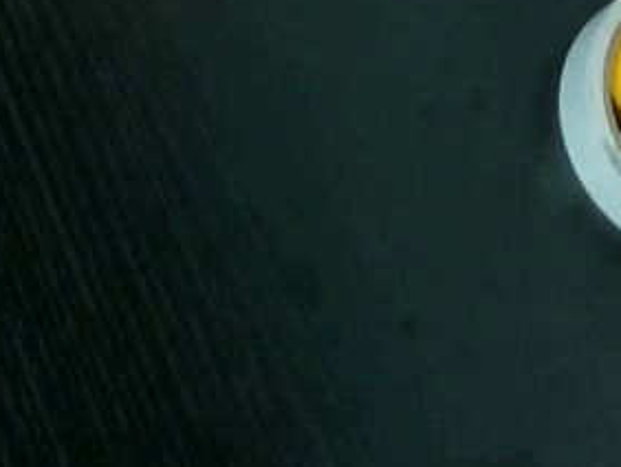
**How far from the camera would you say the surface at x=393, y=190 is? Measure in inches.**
15 in

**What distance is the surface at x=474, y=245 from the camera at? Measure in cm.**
39 cm

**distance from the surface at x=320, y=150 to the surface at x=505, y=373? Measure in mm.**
84 mm

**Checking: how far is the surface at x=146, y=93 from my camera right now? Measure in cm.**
37 cm

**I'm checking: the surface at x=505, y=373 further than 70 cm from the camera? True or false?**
False

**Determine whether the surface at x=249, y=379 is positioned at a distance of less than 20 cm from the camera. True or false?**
False

